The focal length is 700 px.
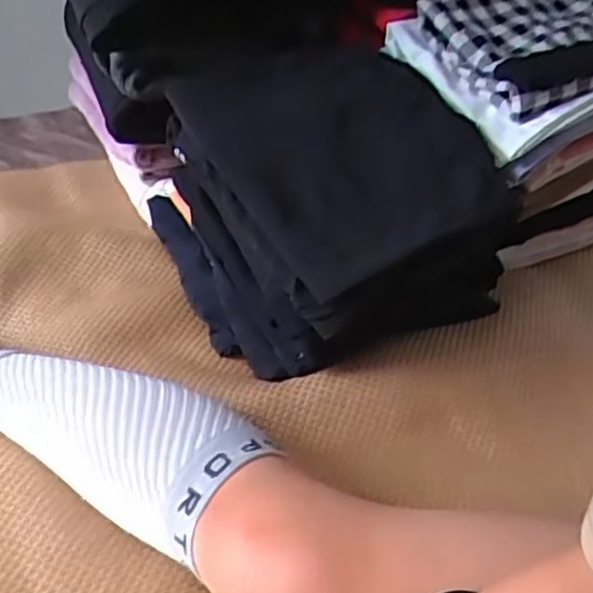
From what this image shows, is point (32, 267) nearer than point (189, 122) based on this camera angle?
No

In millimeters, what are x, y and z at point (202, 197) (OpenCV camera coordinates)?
(-85, -89, 626)

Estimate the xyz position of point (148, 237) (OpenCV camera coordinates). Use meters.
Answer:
(-0.156, -0.063, 0.737)

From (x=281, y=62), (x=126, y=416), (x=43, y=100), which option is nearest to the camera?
(x=126, y=416)

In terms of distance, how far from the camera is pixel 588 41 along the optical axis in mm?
642

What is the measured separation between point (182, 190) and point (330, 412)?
0.245 meters

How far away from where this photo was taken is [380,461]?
0.574m

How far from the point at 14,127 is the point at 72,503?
55.6 cm

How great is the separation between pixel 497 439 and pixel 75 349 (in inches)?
14.92

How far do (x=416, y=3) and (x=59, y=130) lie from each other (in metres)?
0.485

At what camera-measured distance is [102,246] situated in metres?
0.726

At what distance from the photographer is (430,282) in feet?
1.834

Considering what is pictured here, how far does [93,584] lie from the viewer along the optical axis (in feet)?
1.540

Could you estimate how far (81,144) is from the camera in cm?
88.7

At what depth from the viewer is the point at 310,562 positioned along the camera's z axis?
1.283 ft

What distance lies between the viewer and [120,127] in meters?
0.665

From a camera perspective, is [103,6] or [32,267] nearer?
[103,6]

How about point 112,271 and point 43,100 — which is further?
point 43,100

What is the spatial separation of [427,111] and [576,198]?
0.601ft

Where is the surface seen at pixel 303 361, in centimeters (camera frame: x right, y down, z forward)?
(0.6, 5.5, 59.1)

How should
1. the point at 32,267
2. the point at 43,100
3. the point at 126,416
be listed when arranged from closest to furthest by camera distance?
the point at 126,416 → the point at 32,267 → the point at 43,100

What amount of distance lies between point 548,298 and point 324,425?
298 millimetres

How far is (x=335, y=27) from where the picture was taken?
0.687 m
